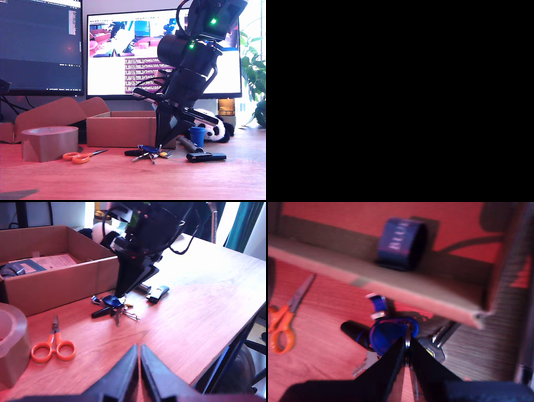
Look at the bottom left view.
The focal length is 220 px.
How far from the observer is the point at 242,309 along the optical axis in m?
0.447

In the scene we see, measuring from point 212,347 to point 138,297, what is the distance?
162 mm

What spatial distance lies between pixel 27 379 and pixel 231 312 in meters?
0.366

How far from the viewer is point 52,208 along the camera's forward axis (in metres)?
0.697

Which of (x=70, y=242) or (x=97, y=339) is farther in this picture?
(x=70, y=242)

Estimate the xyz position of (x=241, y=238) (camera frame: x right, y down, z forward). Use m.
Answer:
(0.740, -0.431, 1.531)

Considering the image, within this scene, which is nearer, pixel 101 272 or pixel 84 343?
pixel 84 343

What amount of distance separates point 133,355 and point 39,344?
0.703 ft

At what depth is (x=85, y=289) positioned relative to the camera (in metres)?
0.393

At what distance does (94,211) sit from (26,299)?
0.561 meters

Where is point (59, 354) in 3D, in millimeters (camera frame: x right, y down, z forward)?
(-92, 66, 277)

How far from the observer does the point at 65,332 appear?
0.320 metres

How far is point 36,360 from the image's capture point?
267mm

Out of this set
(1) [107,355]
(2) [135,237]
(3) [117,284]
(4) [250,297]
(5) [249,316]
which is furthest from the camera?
(4) [250,297]

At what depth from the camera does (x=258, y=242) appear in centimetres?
163.4

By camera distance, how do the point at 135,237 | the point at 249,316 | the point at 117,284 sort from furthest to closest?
the point at 249,316, the point at 117,284, the point at 135,237

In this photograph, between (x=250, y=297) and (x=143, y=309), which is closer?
(x=143, y=309)

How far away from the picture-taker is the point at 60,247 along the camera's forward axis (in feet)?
1.792

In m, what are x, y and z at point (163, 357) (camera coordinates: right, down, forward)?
(0.042, 0.076, 0.307)

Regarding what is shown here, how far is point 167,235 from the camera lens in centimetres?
33.4

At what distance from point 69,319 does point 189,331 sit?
19.2cm

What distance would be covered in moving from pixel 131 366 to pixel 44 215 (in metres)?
0.709

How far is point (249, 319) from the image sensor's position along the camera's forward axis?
42.1cm
